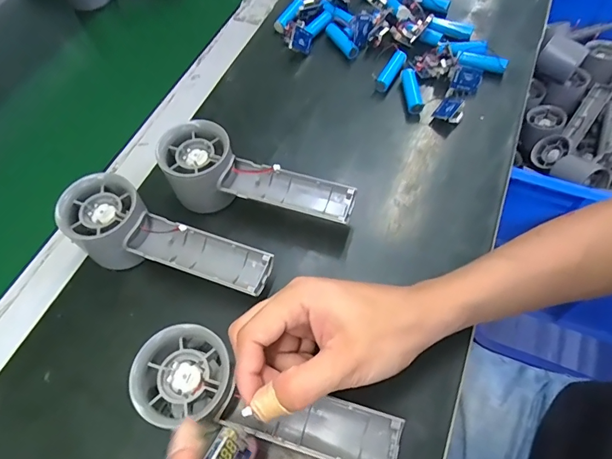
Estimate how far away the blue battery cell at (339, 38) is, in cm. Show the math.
Endpoints: (327, 25), (356, 56)
True span: about 4.7 cm
Apparent span = sqrt((356 - 327)^2 + (56 - 25)^2) = 42 px
Focal length: about 420 px
Distance = focal length * true span / apparent span = 420 * 4.7 / 42 = 47.0 cm
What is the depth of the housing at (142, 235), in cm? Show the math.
Endpoints: (61, 194), (258, 296)
True span: about 16.5 cm
Apparent span = sqrt((258 - 61)^2 + (296 - 194)^2) = 222 px
Distance = focal length * true span / apparent span = 420 * 16.5 / 222 = 31.2 cm
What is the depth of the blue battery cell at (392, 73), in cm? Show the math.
Endpoints: (403, 51), (377, 91)
True span: about 4.8 cm
Apparent span = sqrt((403 - 377)^2 + (91 - 51)^2) = 48 px
Distance = focal length * true span / apparent span = 420 * 4.8 / 48 = 42.0 cm
